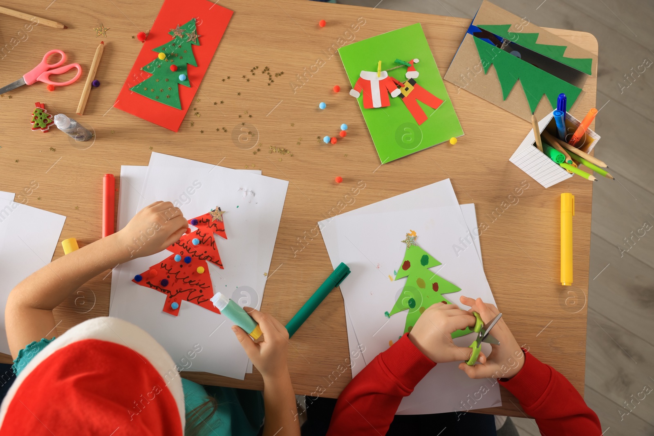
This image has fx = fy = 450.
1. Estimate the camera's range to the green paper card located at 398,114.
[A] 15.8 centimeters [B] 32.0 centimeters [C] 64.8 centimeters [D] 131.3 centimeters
[C] 64.8 centimeters
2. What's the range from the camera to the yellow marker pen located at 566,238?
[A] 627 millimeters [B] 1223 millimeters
[A] 627 millimeters
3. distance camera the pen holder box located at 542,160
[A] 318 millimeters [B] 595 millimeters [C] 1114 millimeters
[B] 595 millimeters
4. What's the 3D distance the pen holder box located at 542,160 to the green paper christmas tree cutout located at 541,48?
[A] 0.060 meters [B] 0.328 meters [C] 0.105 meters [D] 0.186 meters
[D] 0.186 meters
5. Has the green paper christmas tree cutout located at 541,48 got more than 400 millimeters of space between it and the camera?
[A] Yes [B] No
[A] Yes
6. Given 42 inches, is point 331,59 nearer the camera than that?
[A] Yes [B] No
[A] Yes
